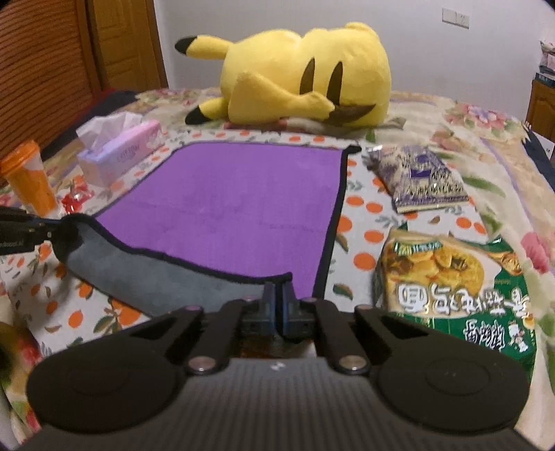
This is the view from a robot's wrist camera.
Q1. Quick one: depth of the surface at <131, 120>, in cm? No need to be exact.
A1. ~40 centimeters

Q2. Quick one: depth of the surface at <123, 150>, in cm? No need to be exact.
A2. ~38 centimeters

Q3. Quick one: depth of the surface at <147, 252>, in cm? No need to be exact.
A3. ~23 centimeters

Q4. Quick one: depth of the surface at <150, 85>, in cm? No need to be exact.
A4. ~151 centimeters

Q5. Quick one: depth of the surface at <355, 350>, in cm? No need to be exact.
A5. ~6 centimeters

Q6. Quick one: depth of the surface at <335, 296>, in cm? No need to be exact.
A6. ~20 centimeters

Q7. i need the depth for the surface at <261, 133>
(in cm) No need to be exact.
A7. ~46 centimeters

